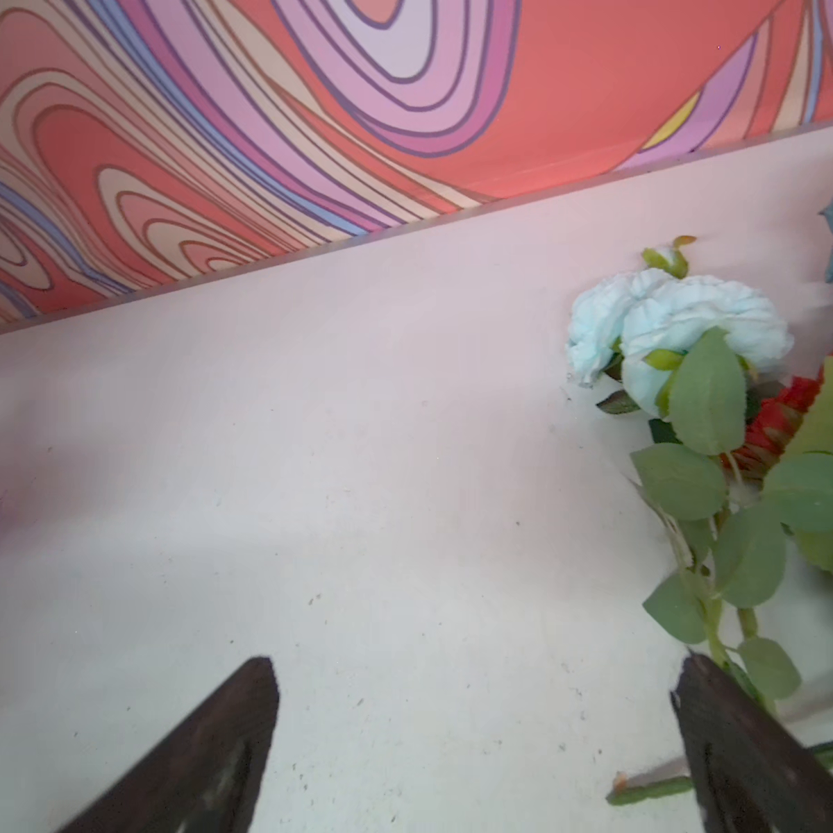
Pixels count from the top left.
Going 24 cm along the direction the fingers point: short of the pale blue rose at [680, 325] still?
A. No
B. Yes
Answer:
A
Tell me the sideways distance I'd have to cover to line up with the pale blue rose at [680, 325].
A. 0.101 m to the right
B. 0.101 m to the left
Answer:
A
